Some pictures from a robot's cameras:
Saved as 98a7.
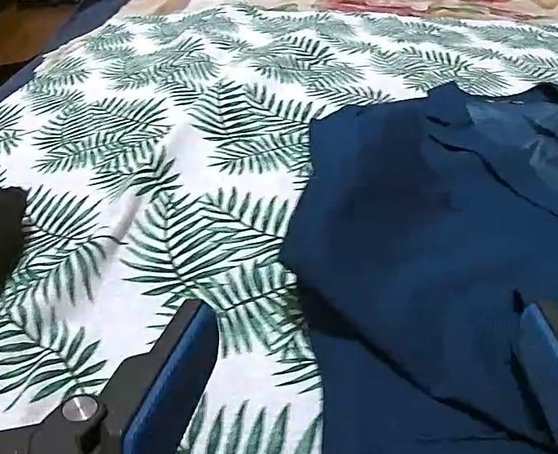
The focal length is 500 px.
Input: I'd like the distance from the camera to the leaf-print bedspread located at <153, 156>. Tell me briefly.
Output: 17.0 inches from the camera.
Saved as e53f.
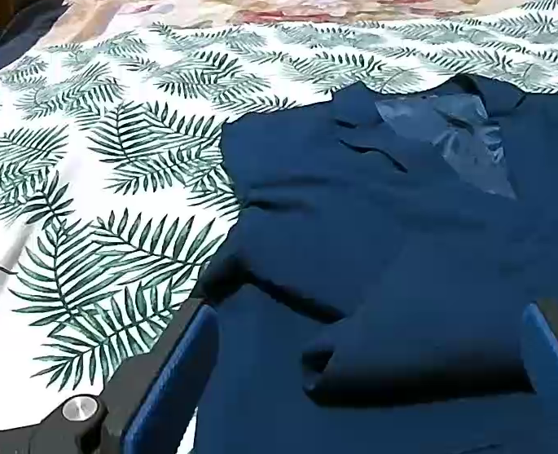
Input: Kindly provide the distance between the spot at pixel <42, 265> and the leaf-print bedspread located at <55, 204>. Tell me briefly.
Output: About 3.0 inches, straight-line.
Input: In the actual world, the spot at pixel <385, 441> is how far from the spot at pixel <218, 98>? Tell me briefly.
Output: Estimated: 18.2 inches.
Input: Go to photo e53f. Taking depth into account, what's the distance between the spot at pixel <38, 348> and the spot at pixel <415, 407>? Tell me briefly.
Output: Around 8.4 inches, point to point.
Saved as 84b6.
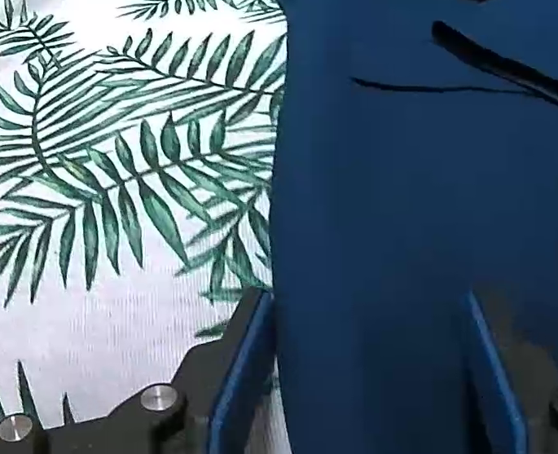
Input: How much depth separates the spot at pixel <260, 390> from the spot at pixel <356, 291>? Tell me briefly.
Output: I'd say 0.9 inches.
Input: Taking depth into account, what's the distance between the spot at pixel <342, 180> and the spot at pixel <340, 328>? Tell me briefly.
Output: Around 2.0 inches, point to point.
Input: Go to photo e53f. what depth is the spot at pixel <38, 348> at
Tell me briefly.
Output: About 10.7 inches from the camera.
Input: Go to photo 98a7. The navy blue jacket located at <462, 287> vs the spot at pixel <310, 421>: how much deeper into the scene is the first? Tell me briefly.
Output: Approximately 2.2 inches.
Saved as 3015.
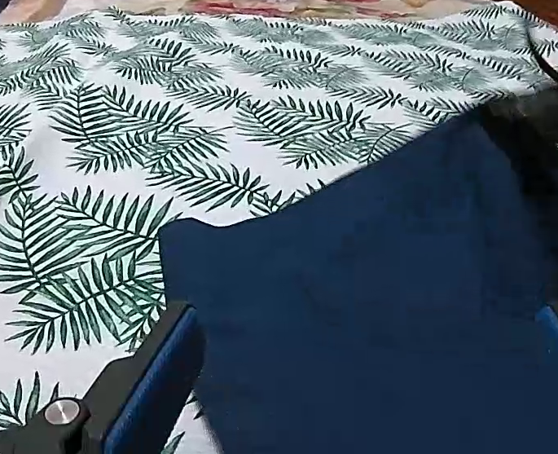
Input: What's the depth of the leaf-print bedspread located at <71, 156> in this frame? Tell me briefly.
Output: 17.1 inches, roughly.
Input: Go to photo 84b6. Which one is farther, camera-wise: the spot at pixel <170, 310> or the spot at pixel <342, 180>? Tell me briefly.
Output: The farther one is the spot at pixel <342, 180>.
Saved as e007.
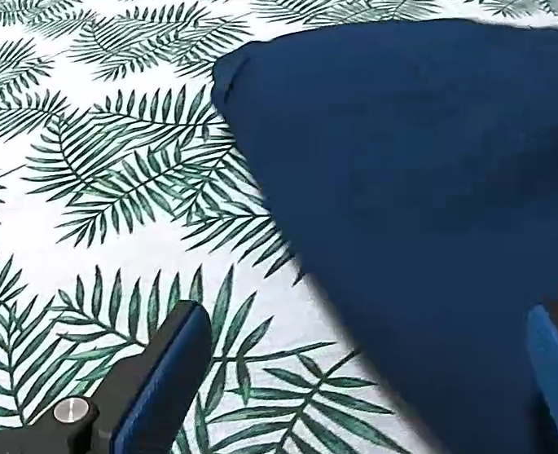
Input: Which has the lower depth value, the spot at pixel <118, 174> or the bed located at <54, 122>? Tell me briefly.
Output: The spot at pixel <118, 174> is nearer the lens.
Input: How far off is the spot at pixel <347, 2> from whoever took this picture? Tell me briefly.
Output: The depth is 19.4 inches.
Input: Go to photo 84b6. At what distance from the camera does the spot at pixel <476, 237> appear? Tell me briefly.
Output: About 5.5 inches from the camera.
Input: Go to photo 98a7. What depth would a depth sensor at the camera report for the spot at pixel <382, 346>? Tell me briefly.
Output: Close to 10.3 inches.
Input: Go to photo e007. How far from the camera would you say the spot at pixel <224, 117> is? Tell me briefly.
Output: Estimated at 13.2 inches.
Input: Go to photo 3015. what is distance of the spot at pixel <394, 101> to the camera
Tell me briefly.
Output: About 23.5 inches from the camera.
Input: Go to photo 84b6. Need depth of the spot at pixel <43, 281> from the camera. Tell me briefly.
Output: It's roughly 5.2 inches from the lens.
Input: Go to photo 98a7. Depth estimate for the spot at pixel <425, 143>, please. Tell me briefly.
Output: Roughly 18.0 inches from the viewpoint.
